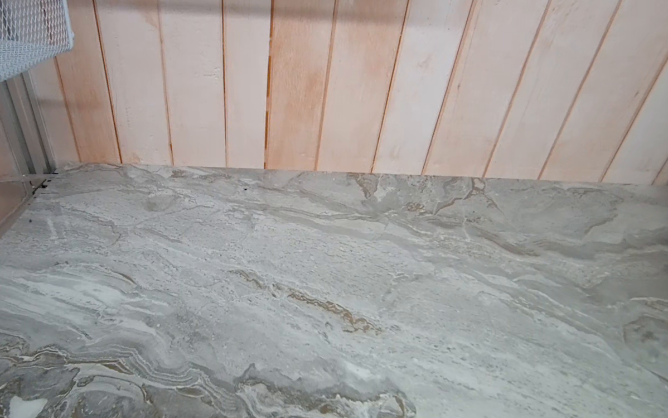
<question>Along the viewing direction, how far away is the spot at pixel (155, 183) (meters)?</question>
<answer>Depth: 0.387m.</answer>
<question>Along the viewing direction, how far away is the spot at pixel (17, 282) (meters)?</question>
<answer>Depth: 0.243m.</answer>
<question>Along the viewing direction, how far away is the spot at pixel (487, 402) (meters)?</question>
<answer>Depth: 0.240m.</answer>
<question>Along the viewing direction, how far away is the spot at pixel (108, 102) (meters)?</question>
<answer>Depth: 0.412m.</answer>
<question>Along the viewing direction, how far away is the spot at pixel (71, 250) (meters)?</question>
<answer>Depth: 0.283m.</answer>
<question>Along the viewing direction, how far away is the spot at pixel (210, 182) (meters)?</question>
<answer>Depth: 0.406m.</answer>
